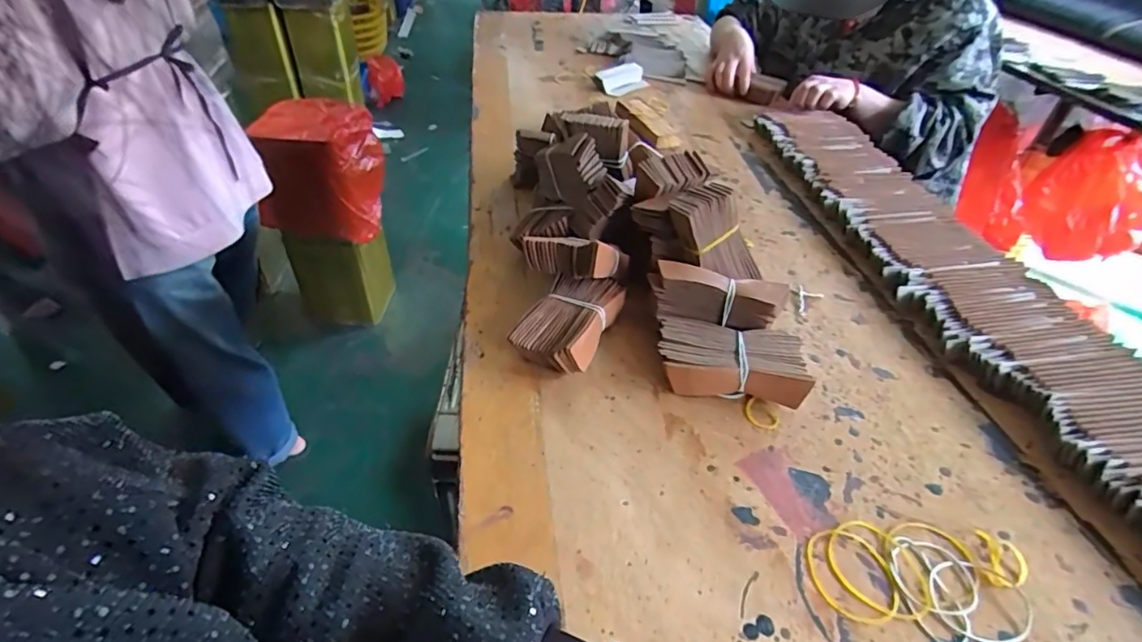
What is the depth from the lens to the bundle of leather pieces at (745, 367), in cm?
51.2
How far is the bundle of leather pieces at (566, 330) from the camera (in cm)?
54.2
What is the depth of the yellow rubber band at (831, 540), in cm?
38.4
